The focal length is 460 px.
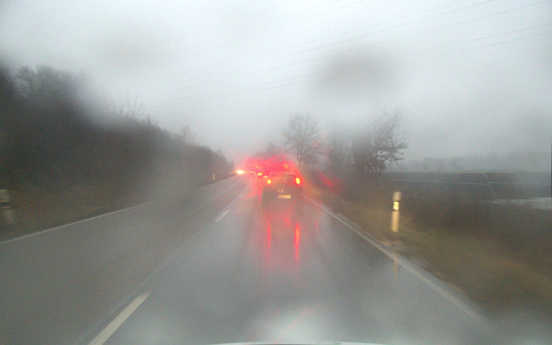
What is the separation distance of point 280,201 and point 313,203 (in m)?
1.34

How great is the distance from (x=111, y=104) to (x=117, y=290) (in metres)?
26.4

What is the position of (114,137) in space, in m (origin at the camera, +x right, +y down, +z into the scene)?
(-10.95, -2.02, 30.65)

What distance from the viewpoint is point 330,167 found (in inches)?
1922

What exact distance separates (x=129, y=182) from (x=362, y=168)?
58.9 ft

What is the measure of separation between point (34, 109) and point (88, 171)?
523cm

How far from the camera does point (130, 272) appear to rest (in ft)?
22.9

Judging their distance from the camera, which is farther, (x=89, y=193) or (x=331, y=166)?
(x=331, y=166)

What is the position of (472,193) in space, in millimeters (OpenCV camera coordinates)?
(6501, 786, 15742)

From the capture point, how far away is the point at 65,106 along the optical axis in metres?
24.8

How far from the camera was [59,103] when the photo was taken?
80.9 ft

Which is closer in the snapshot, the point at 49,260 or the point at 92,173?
the point at 49,260

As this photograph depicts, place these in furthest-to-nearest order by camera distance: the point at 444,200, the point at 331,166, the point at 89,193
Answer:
the point at 331,166 → the point at 89,193 → the point at 444,200

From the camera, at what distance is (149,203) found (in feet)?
69.5

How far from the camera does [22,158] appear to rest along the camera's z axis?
1934 cm

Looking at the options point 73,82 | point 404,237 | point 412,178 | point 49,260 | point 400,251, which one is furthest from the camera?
point 73,82

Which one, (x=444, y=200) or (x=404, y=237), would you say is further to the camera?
(x=444, y=200)

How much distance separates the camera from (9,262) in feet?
24.8

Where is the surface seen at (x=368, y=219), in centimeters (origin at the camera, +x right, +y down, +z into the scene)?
(267, 143, 1411)

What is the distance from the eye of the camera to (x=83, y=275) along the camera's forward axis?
682 cm

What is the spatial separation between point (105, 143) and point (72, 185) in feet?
25.4

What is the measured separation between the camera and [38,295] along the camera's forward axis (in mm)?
5665

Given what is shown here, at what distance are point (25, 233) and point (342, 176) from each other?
112 ft
